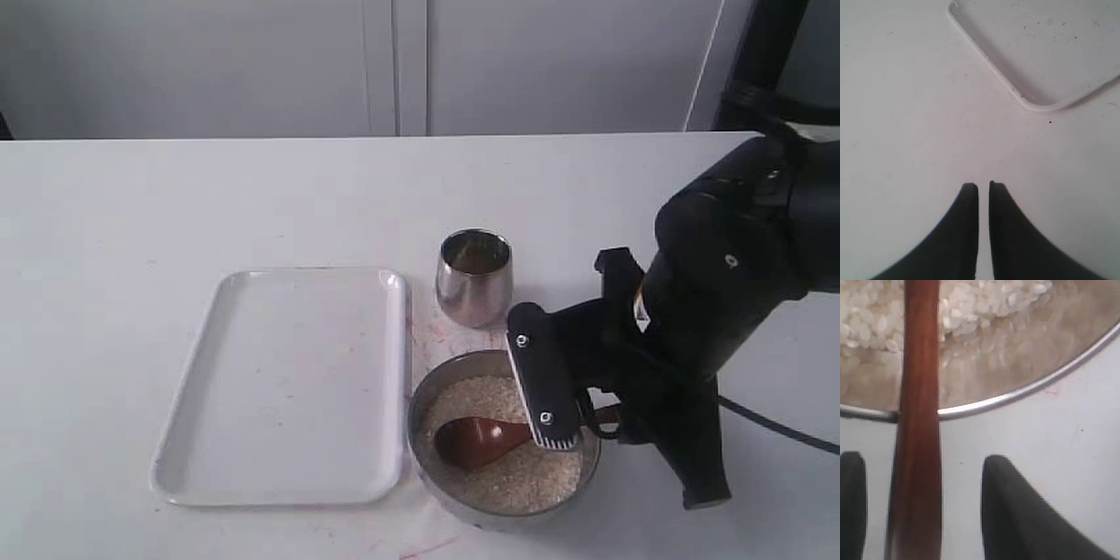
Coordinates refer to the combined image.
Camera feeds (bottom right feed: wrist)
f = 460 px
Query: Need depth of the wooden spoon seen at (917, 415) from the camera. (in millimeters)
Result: 114 mm
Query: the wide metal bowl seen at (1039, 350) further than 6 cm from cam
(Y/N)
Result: Y
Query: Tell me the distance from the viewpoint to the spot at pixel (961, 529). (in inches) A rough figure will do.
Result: 10 in
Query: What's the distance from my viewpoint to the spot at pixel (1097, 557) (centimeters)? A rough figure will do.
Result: 8 cm
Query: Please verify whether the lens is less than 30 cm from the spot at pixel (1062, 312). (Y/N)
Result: Y
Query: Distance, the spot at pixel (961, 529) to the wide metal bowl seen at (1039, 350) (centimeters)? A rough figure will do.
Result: 14 cm
